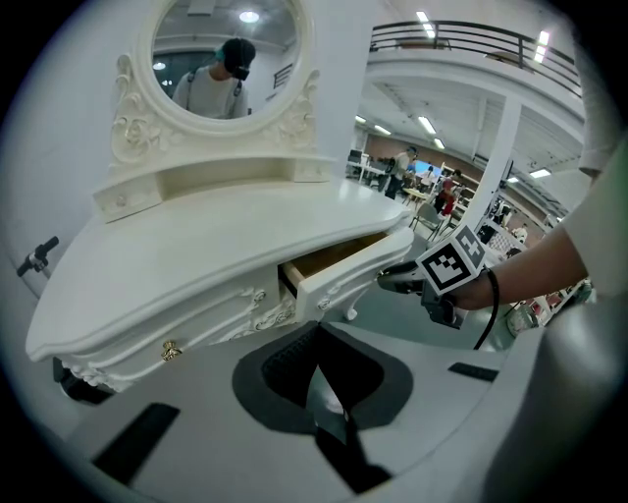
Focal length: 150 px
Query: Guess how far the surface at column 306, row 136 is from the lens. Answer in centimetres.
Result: 48
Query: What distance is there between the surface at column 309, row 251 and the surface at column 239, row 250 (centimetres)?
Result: 10
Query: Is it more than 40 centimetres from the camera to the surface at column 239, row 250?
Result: No
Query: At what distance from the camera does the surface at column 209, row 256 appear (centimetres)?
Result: 16
